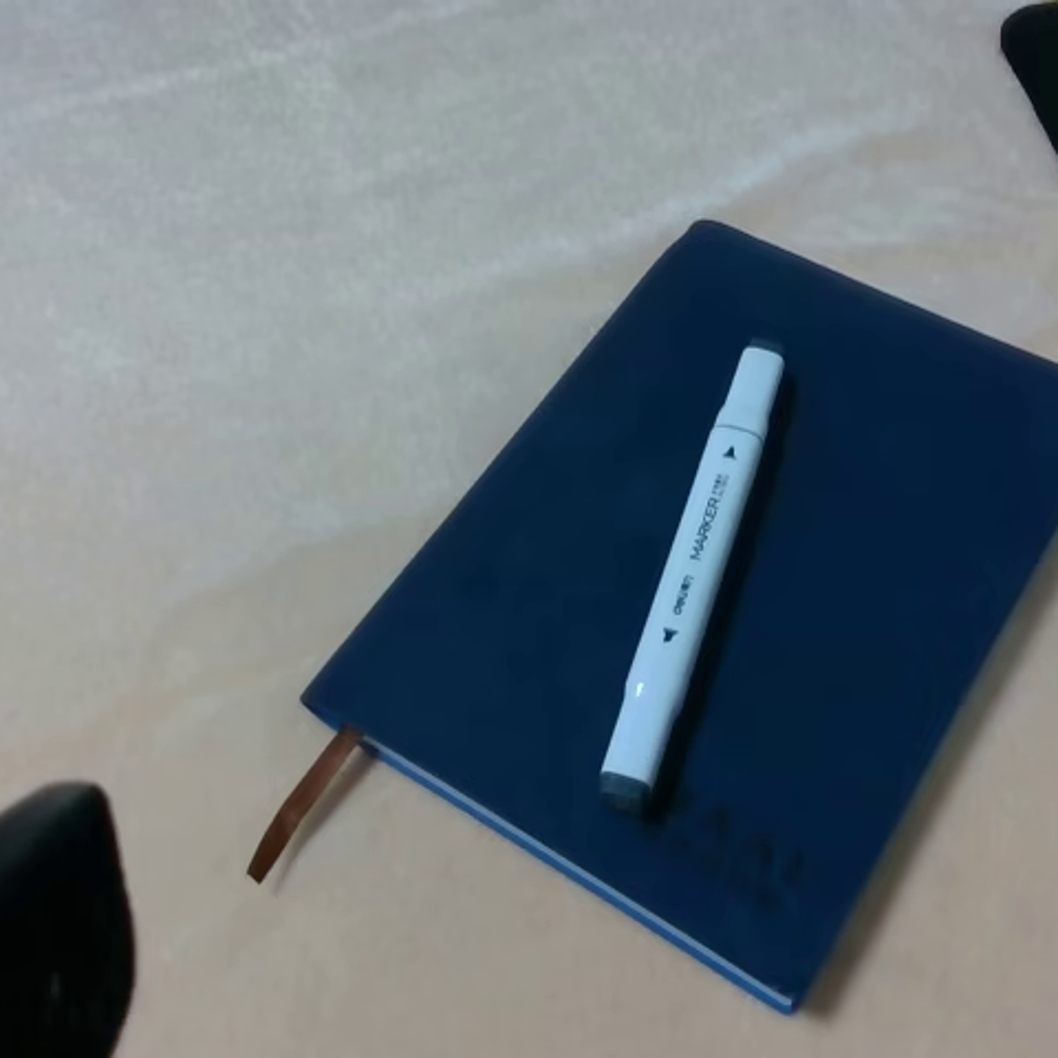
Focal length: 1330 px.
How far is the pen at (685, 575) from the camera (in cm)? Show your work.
True size: about 1.6 cm
Edges: (663, 568), (717, 586)
Size in pixels = sqrt((717 - 663)^2 + (586 - 568)^2) = 57 px
Depth = focal length * true size / size in pixels = 1330 * 1.6 / 57 = 37.3 cm
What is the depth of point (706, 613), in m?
0.358
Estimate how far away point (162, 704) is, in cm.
36.8
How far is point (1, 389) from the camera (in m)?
0.423
